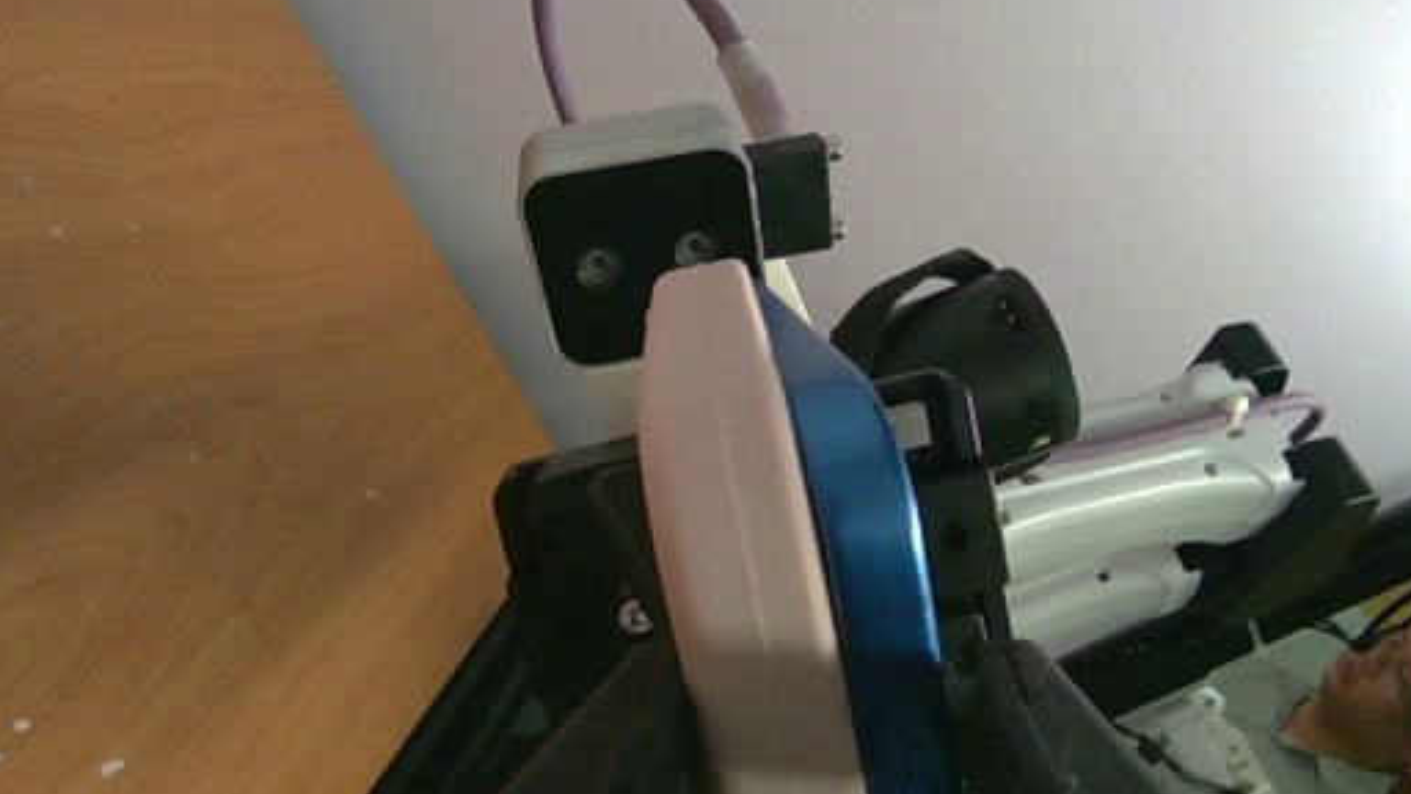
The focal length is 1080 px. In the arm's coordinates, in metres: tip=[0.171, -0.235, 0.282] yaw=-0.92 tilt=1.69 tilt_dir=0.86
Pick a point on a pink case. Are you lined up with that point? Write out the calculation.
Pink case: at (734, 585)
Going straight down, the gripper lands: below the image
Gap right in the image ≈ -0.018 m
Gap up in the image ≈ -0.011 m (measured parallel to the ground, though from here the point appears above the landing spot)
Image right, in the arm's axes = (cos(yaw), sin(yaw)) = (cos(-0.92), sin(-0.92)) = (0.606, -0.796)
Image up, in the arm's axes = (-sin(yaw), cos(yaw)) = (0.796, 0.606)
Move = gap right × image right + gap up × image up = -0.018 × (0.606, -0.796) + (-0.011) × (0.796, 0.606) = (-0.020, 0.008) m
New position = tip + move = (0.171, -0.235) + (-0.020, 0.008) = (0.151, -0.227) m
Length of the move = √((-0.020)² + 0.008²) = 0.022 m
Lined up (within 0.02 m)? 0.022 ≥ 0.02, so no
